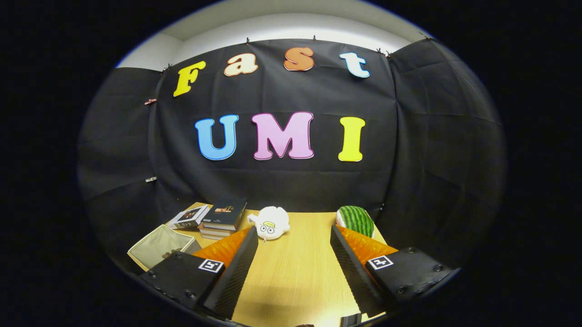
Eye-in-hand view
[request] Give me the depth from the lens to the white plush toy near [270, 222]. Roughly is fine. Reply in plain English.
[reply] The distance between the lens and the white plush toy near [270, 222] is 58 cm.
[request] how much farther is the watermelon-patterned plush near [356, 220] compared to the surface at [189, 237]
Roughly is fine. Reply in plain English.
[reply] The watermelon-patterned plush near [356, 220] is farther from the camera than the surface at [189, 237] by 17 cm.
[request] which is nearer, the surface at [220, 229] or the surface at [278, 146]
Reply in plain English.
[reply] Out of the surface at [220, 229] and the surface at [278, 146], closest to the camera is the surface at [220, 229].
